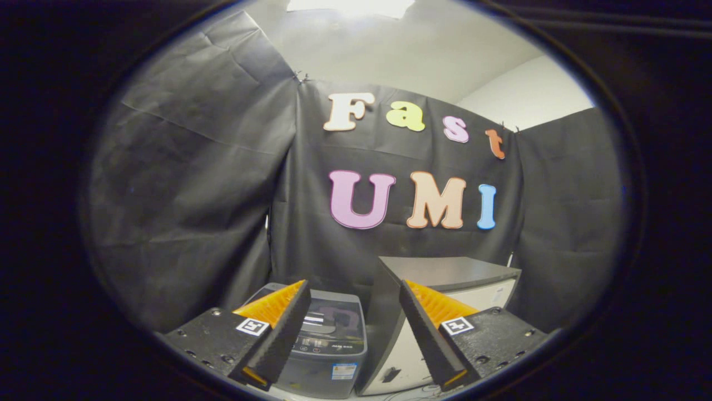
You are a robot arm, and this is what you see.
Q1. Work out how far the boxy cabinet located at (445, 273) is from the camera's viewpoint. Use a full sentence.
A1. From where the picture was taken, the boxy cabinet located at (445, 273) is about 397mm away.

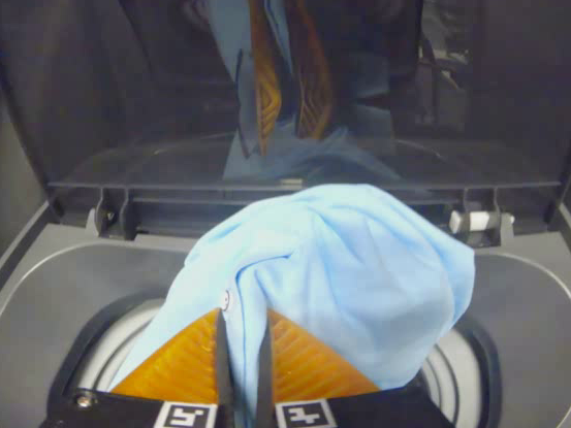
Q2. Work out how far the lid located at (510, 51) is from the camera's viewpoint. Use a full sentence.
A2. From where the picture was taken, the lid located at (510, 51) is about 115mm away.

